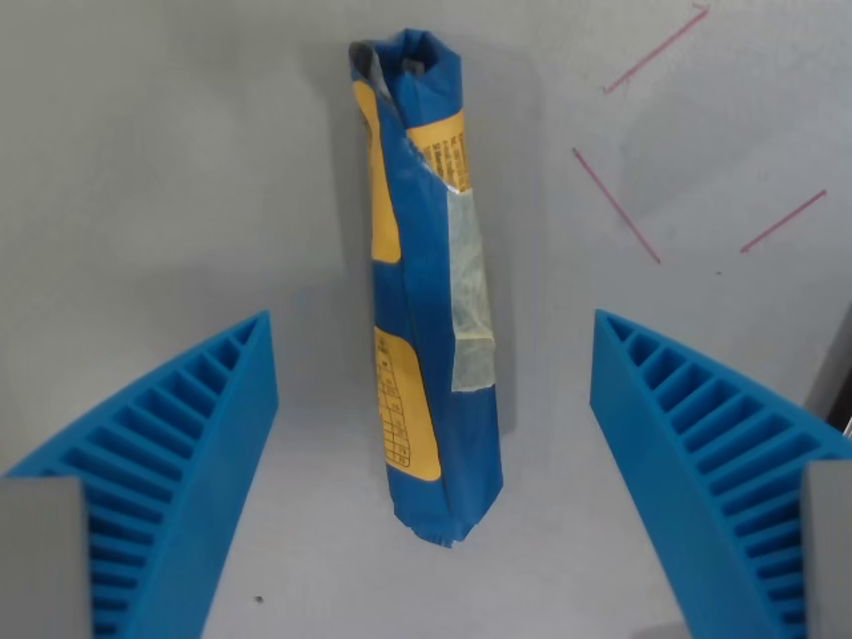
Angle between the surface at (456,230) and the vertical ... 61°
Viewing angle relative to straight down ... 23°
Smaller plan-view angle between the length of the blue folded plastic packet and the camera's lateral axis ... 85°
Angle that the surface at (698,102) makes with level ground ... 0°
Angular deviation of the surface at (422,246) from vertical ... 72°
